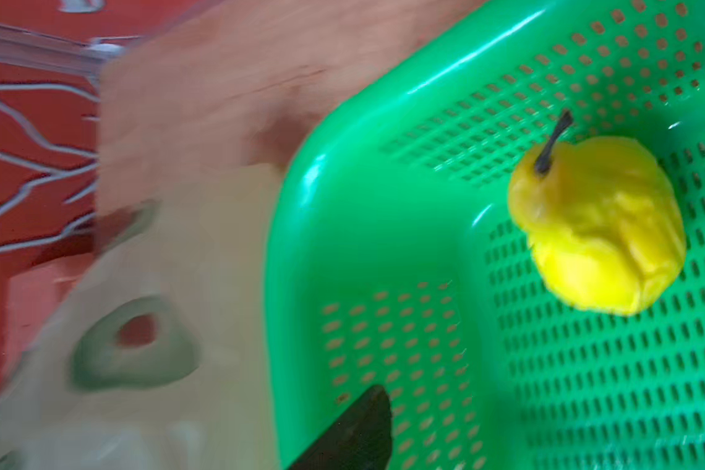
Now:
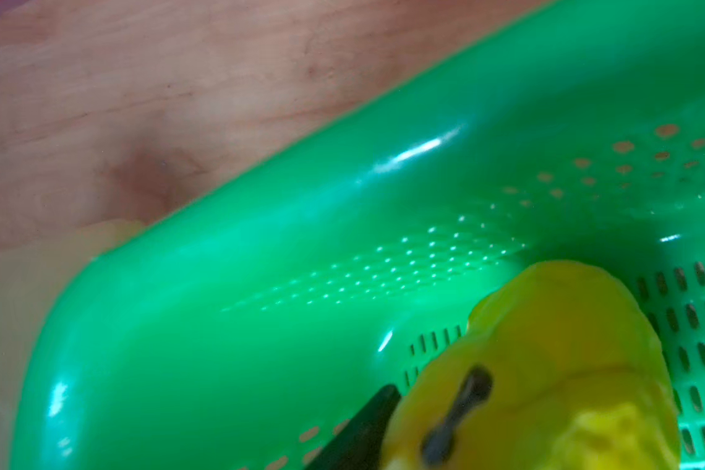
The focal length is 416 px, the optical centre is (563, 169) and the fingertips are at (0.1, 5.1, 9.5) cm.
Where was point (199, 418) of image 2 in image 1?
[362, 248]
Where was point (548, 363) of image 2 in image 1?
[599, 159]
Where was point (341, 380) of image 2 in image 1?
[442, 249]
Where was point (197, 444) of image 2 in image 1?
[361, 265]
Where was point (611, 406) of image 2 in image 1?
[638, 196]
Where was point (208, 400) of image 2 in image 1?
[368, 236]
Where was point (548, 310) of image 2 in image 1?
[601, 146]
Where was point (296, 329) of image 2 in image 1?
[421, 201]
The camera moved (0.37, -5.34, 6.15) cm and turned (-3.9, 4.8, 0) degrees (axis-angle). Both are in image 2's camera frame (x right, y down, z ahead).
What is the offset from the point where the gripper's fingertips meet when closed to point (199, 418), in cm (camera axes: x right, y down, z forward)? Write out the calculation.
In image 1: (362, 248)
Lens distortion: small
Without the rotation = (362, 248) rotated by (3.9, -4.8, 0) degrees = (320, 222)
Parallax in y = 222 - 418 = -196 px
Pixels from centre = 222 - 169 = 53 px
Depth = (focal length * move down - pixels from centre * move ahead) / parallax = (416 * (-5.34) - 53 * 6.15) / (-196) = (-2221.44 - 325.95) / (-196) = -2547.39 / (-196) = 13.0 cm
Right of the camera ≈ -11.4 cm
Down from the camera ≈ 7.3 cm
Offset = (right, down, depth) - fingertips = (-11.4, 7.3, 13.0) - (0.1, 5.1, 9.5) = (-11.5, 2.2, 3.5) cm
Would closing now pinch that exact spot? no
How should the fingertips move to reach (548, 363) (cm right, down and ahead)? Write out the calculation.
In image 1: (599, 159)
Lens distortion: small
Without the rotation = (599, 159) rotated by (3.9, -4.8, 0) degrees = (564, 131)
Parallax in y = 131 - 363 = -232 px
Pixels from centre = 131 - 169 = -38 px
Depth = (focal length * move down - pixels from centre * move ahead) / parallax = (416 * (-5.34) - (-38) * 6.15) / (-232) = (-2221.44 - (-233.7)) / (-232) = -1987.74 / (-232) = 8.6 cm
Right of the camera ≈ -0.3 cm
Down from the camera ≈ 3.7 cm
Offset = (right, down, depth) - fingertips = (-0.3, 3.7, 8.6) - (0.1, 5.1, 9.5) = (-0.4, -1.4, -0.9) cm
Would closing now pinch that exact spot? maybe
